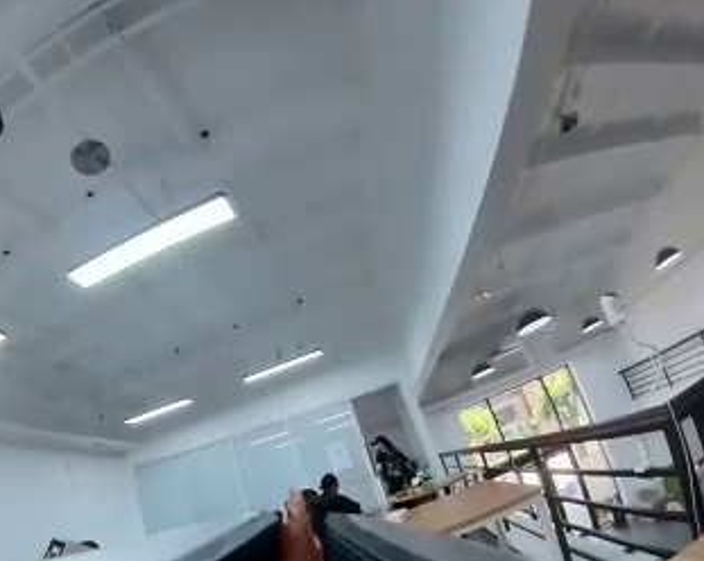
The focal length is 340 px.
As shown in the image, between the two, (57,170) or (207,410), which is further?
(207,410)

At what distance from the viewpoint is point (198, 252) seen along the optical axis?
336.6 centimetres

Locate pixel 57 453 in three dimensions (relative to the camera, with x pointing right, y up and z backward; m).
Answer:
(-4.696, -2.593, -3.786)

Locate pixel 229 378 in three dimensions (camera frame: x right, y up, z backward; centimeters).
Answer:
(-219.6, -173.8, -569.7)

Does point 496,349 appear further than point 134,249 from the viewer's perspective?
Yes

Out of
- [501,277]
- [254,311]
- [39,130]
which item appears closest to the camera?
[39,130]

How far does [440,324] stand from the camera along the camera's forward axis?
3154 mm

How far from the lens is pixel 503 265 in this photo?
5.851m

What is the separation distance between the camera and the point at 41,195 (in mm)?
2085

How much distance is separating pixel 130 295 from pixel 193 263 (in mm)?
872

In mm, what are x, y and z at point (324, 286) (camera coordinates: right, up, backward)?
(-378, -74, -4816)

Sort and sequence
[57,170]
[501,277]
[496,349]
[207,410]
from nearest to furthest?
[57,170] → [207,410] → [501,277] → [496,349]

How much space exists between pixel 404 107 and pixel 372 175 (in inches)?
48.30

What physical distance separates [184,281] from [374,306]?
3.175m

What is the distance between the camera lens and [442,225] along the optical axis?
233.1 cm

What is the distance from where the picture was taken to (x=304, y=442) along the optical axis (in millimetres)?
5101

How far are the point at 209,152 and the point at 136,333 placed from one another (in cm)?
286.7

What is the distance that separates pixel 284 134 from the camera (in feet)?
8.912

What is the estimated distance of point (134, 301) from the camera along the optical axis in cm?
356.1

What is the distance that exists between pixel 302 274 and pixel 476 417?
5372 mm

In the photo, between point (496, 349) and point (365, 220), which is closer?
point (365, 220)

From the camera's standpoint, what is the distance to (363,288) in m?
5.275

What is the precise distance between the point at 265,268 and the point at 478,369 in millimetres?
5395
